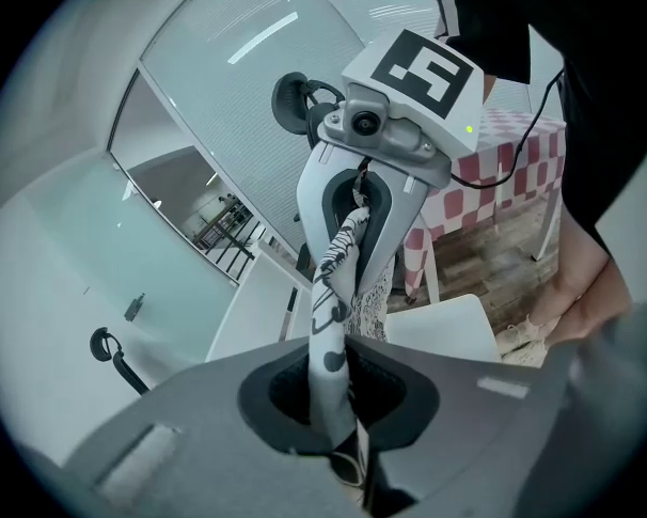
Operator: The surface at (246,203): more than 490 mm from the lens or not?
Robot: yes
Operator: How far from the camera would you say the surface at (289,348) is (mm)?
Robot: about 86 mm
Operator: Say whether the surface at (365,119) is located less than 40 mm from the camera that shot this.
Robot: no
Operator: Which would the camera see as farther away: the surface at (335,229) or the surface at (198,313)?
Robot: the surface at (198,313)
Operator: the depth at the surface at (414,364) (mm)?
Robot: about 65 mm
Operator: Camera distance of the surface at (210,293) (mm)?
Robot: about 1432 mm
Operator: How far are the surface at (335,229) and the surface at (365,119) from each other (mm)?
Robot: about 73 mm
